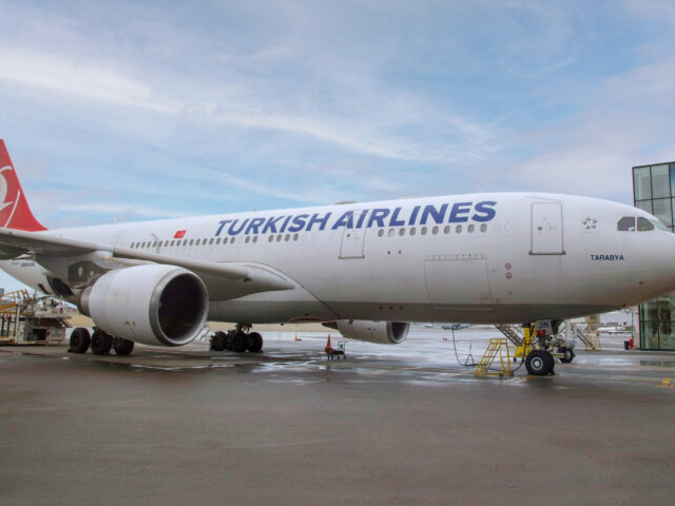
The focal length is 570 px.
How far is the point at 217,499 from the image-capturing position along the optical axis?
136 inches

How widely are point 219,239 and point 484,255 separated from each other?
7.33 m

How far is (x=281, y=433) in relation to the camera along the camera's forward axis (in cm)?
537

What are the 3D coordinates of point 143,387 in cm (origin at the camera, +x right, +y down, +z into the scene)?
(-295, 205, 871)

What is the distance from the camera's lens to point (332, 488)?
3689mm

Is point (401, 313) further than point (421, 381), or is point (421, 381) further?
point (401, 313)

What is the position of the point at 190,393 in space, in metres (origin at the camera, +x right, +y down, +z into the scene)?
(-2.08, 1.99, 8.07)

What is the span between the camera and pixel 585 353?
23.3 metres

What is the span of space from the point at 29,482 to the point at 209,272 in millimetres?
9586

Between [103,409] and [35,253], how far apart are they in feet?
26.4

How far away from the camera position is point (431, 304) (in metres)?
11.9

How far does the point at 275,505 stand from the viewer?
3359 mm

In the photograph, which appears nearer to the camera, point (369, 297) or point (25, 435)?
point (25, 435)

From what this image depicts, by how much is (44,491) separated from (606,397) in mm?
7545

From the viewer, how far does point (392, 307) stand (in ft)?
40.6

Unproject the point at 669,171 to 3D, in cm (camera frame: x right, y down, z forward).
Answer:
(1708, -421, 2944)

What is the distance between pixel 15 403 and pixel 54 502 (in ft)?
13.8

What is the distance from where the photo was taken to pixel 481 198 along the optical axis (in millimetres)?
11998

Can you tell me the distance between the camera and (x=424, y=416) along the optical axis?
6.39 metres

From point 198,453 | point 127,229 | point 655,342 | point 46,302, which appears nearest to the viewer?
point 198,453

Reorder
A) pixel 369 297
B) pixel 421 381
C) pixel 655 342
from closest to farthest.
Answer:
pixel 421 381
pixel 369 297
pixel 655 342

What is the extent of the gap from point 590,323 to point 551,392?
882 inches
